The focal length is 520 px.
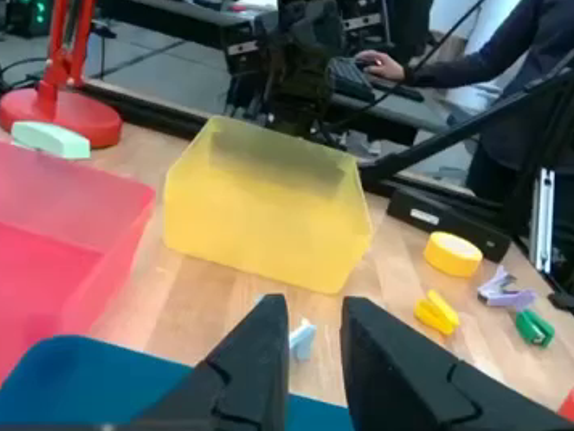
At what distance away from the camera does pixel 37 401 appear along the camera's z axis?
22.9cm

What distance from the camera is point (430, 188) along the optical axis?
0.810 metres

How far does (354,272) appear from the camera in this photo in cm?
52.5

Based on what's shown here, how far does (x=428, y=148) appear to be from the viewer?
0.746 m

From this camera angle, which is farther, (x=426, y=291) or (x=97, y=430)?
(x=426, y=291)

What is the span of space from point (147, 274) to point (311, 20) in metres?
0.301

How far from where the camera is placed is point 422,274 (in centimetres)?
56.6

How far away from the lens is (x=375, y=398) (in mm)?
82

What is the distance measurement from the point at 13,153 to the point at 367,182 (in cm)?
49.4

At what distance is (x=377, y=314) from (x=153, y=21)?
1082 mm

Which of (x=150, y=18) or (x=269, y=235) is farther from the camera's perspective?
(x=150, y=18)

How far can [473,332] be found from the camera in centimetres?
48.6

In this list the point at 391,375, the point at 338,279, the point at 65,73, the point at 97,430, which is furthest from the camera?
the point at 65,73

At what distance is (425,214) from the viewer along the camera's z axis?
0.704m

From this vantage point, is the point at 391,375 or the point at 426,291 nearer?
the point at 391,375

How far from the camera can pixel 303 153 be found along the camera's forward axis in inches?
25.97

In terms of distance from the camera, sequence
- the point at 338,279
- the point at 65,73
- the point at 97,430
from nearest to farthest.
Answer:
the point at 97,430, the point at 338,279, the point at 65,73

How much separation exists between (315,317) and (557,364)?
229 millimetres

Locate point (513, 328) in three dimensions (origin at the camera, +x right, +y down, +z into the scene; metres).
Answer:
(0.220, 0.111, 0.516)

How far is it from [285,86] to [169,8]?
1.521 feet

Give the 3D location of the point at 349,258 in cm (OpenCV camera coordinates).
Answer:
(5.3, 3.7, 45.1)

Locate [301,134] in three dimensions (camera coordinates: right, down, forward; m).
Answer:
(0.020, -0.117, 0.753)

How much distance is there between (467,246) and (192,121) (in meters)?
0.428
